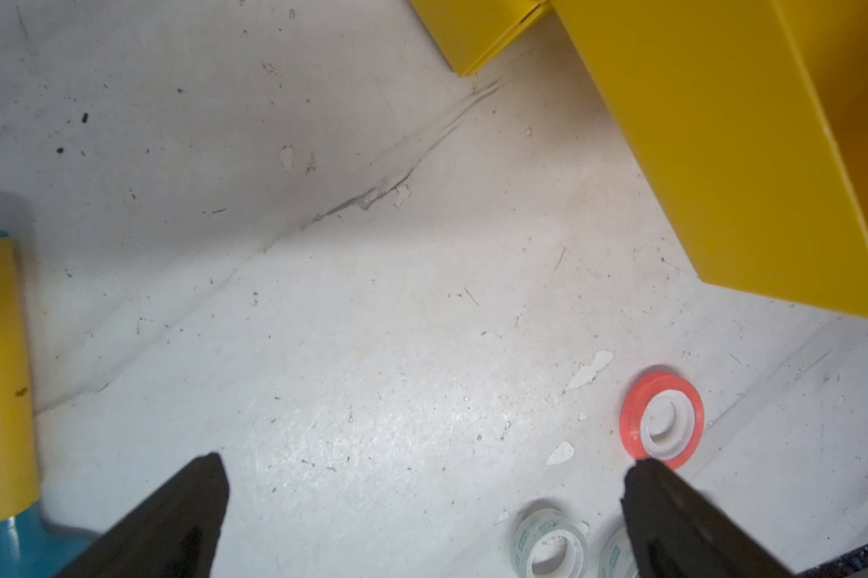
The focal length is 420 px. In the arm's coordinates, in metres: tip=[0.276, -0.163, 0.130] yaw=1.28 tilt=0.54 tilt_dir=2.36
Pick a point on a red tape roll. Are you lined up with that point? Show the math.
Red tape roll: pixel (664, 429)
Going straight down, the gripper lands at: (367, 356)
Error right in the image ≈ 0.181 m
Error up in the image ≈ -0.054 m
Image right, in the arm's axes = (cos(yaw), sin(yaw)) = (cos(1.28), sin(1.28)) = (0.287, 0.958)
Image up, in the arm's axes = (-sin(yaw), cos(yaw)) = (-0.958, 0.287)
Move = error right × image right + error up × image up = 0.181 × (0.287, 0.958) + (-0.054) × (-0.958, 0.287) = (0.104, 0.158) m
Goal = tip + move = (0.276, -0.163) + (0.104, 0.158) = (0.380, -0.005) m
Distance to move = √(0.104² + 0.158²) = 0.189 m
Lined up (within 0.02 m)? 0.189 ≥ 0.02, so no
